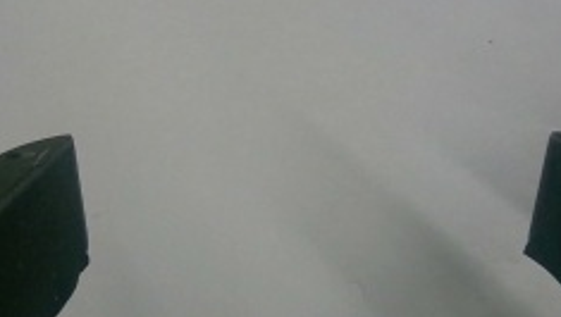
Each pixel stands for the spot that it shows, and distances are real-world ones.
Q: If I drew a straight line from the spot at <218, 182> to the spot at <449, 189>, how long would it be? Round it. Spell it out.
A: seven centimetres
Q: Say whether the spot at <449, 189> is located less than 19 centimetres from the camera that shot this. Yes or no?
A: yes
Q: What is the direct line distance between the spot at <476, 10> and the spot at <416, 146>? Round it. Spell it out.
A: five centimetres
